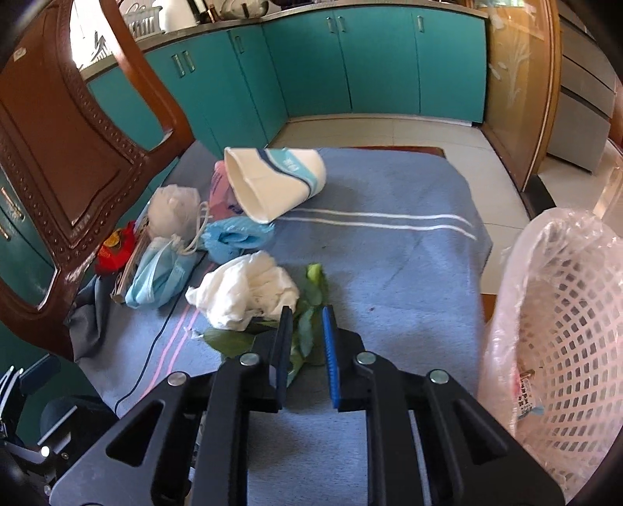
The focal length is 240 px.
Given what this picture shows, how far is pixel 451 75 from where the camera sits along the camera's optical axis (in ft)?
2.858

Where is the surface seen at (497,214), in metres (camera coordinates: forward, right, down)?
(0.699, 0.720, -0.146)

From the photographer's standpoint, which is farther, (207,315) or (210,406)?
(207,315)

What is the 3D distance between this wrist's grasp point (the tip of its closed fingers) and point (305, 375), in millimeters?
49

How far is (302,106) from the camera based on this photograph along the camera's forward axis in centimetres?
133.0

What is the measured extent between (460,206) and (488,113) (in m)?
1.403

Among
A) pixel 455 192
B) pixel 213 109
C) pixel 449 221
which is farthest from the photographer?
pixel 213 109

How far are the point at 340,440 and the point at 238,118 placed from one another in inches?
45.81

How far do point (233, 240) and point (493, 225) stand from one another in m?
0.882

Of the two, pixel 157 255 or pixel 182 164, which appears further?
pixel 182 164

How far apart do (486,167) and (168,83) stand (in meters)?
1.359

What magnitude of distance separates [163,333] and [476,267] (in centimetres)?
28.5

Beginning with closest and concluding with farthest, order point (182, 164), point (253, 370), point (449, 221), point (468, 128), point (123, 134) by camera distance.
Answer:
point (253, 370)
point (449, 221)
point (123, 134)
point (182, 164)
point (468, 128)

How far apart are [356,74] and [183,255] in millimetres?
1388

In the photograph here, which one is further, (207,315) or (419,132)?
(419,132)

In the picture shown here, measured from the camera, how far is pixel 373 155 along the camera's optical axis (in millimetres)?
266

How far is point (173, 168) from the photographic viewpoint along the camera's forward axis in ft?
1.065

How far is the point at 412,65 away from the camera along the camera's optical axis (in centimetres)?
91.9

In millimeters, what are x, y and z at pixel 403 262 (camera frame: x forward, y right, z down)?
(178, 75, 8)

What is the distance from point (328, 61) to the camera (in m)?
1.039

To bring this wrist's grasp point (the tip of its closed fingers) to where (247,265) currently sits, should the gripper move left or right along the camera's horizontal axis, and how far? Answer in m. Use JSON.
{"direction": "left", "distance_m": 0.043}

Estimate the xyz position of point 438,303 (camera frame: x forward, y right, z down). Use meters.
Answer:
(0.149, 0.092, 0.036)

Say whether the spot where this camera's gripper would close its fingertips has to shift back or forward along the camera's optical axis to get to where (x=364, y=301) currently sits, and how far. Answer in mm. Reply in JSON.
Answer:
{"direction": "forward", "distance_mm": 39}

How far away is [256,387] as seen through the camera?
0.069 metres

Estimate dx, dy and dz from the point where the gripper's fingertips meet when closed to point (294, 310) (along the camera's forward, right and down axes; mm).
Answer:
(31, -10, 3)

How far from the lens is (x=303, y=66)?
1091mm

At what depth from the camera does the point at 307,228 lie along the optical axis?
0.749 feet
